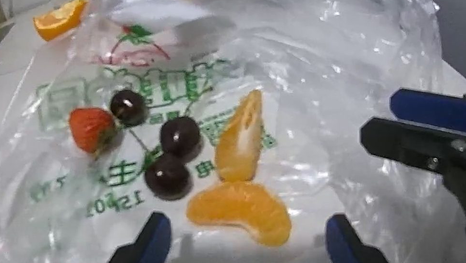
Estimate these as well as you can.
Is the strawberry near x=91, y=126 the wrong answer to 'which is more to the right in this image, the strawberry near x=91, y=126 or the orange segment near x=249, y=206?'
yes
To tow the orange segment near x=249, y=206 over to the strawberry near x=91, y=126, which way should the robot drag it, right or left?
left
